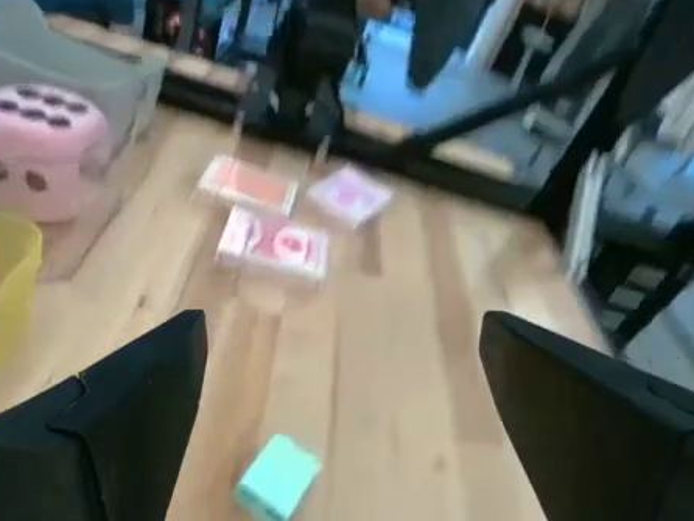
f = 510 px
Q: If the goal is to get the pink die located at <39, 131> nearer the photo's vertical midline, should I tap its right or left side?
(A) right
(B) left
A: (B)
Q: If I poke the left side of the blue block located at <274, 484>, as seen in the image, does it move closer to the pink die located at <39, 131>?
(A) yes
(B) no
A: (B)
